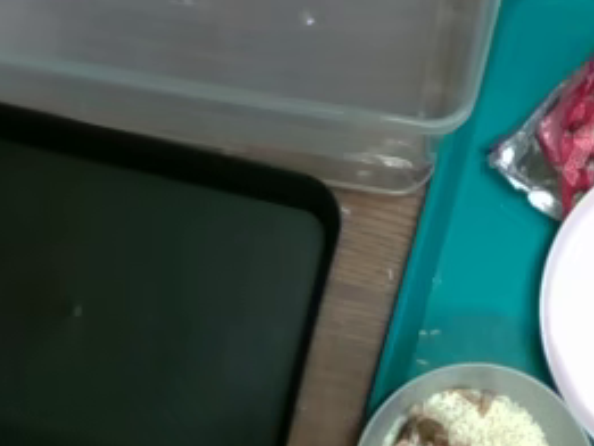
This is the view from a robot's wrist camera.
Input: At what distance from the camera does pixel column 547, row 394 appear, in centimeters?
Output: I'd say 35.2 cm.
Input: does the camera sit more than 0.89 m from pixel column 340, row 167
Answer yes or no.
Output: No
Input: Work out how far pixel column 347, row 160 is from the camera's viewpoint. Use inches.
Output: 15.6 in or so.
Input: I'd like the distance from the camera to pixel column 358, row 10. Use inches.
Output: Close to 17.5 in.
